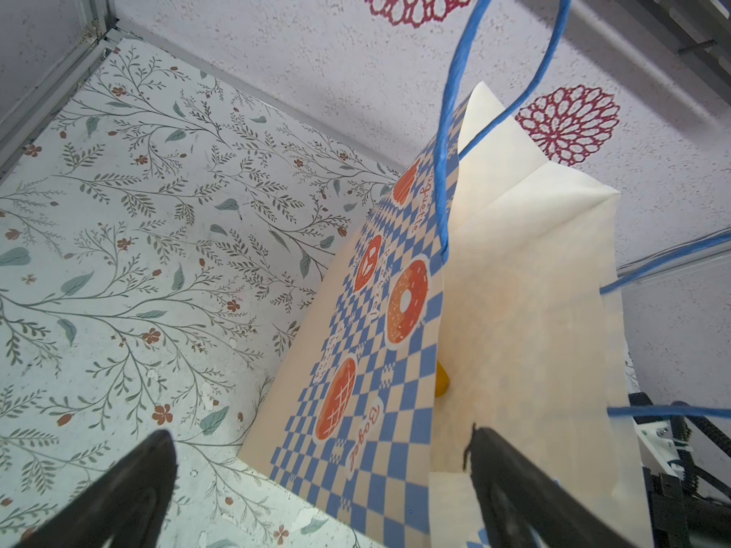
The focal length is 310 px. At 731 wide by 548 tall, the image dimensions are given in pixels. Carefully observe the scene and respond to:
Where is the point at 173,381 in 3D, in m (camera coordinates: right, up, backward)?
(-0.201, -0.105, -0.298)

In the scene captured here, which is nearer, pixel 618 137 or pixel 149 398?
pixel 149 398

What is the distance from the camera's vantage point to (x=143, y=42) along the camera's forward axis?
42.4 centimetres

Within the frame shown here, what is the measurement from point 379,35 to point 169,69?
31.9 centimetres

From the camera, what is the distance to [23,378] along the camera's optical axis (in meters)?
0.24

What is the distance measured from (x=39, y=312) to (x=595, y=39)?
732 millimetres

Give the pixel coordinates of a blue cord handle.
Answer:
(441, 165)

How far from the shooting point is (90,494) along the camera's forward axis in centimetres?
5.5

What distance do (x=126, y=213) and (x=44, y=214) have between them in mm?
75

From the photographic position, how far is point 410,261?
7.00 inches

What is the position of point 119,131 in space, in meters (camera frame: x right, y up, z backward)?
(-0.318, 0.173, -0.358)

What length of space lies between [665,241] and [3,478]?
1.13 m

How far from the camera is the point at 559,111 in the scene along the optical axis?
0.54 metres

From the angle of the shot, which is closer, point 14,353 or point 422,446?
point 422,446

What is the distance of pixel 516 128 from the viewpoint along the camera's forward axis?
0.805 ft

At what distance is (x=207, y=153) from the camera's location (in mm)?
409

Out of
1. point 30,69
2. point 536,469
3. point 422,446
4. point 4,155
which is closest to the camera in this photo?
point 536,469

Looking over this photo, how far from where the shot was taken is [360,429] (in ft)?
0.46
